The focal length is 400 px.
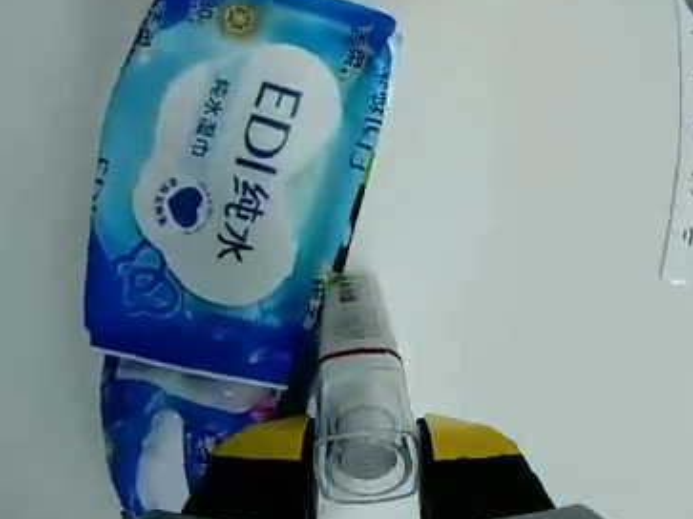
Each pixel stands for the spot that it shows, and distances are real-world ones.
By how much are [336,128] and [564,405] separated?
23.8 cm

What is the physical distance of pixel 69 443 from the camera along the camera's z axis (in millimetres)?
211

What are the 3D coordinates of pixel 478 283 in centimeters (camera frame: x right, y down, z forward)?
(7.3, 1.4, 21.5)

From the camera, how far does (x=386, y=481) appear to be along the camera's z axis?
0.088 m

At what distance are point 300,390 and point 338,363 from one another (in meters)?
0.057

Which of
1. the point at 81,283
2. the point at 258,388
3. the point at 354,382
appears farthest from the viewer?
the point at 81,283

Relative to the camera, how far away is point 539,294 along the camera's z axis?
0.221m

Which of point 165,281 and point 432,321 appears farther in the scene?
point 432,321

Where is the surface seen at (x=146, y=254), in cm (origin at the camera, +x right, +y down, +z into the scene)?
(-8.3, -0.1, 15.2)

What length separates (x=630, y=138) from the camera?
8.18 inches

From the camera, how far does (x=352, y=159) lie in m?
0.157

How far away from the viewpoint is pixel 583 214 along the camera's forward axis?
214 mm

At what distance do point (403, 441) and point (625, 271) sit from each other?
0.223 meters

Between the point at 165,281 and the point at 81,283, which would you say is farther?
the point at 81,283

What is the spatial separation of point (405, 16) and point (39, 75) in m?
0.213

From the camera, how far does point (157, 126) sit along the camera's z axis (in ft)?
0.471

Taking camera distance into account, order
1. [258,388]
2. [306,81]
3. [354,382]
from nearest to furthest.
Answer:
[354,382]
[306,81]
[258,388]

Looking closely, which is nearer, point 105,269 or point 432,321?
point 105,269

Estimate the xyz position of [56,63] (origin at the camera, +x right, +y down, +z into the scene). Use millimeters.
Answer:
(-168, -108, 165)

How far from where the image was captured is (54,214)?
0.599 feet

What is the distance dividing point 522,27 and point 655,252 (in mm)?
182

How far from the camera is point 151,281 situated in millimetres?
155

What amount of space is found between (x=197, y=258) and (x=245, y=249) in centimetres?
2.0
